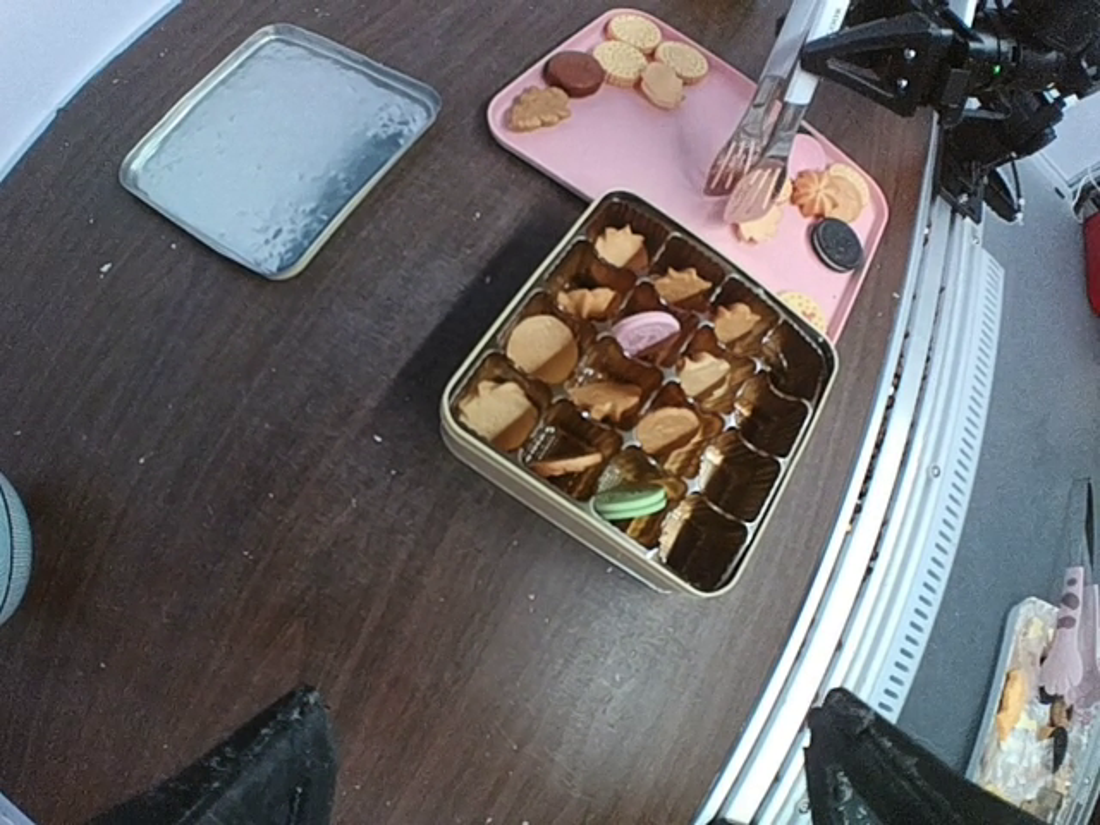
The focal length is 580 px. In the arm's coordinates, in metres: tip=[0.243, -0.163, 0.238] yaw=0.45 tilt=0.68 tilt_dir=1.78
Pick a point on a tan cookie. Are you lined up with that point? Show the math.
Tan cookie: pixel (540, 107)
Spot straight below the gripper: (492, 617)
Error right in the picture: about 0.016 m
Error up in the picture: about 0.346 m
Picture right, in the arm's axes = (cos(yaw), sin(yaw)) = (cos(0.45), sin(0.45)) = (0.900, 0.435)
Picture up, in the arm's axes = (-sin(yaw), cos(yaw)) = (-0.435, 0.900)
Move = error right * picture right + error up * picture up = 0.016 * (0.900, 0.435) + 0.346 * (-0.435, 0.900) = (-0.136, 0.318) m
Goal = tip + move = (0.243, -0.163) + (-0.136, 0.318) = (0.107, 0.155) m
Distance to move = sqrt((-0.136)^2 + 0.318^2) = 0.346 m
Lined up (within 0.02 m)? 0.346 >= 0.02, so no
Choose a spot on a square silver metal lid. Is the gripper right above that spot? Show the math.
Square silver metal lid: pixel (268, 153)
Spot straight below the gripper: (492, 617)
Error right in the picture: about -0.176 m
Error up in the picture: about 0.295 m
Picture right, in the arm's axes = (cos(yaw), sin(yaw)) = (cos(0.45), sin(0.45)) = (0.900, 0.435)
Picture up, in the arm's axes = (-sin(yaw), cos(yaw)) = (-0.435, 0.900)
Move = error right * picture right + error up * picture up = -0.176 * (0.900, 0.435) + 0.295 * (-0.435, 0.900) = (-0.287, 0.189) m
Goal = tip + move = (0.243, -0.163) + (-0.287, 0.189) = (-0.044, 0.026) m
Distance to move = sqrt((-0.287)^2 + 0.189^2) = 0.344 m
Lined up (within 0.02 m)? 0.344 >= 0.02, so no
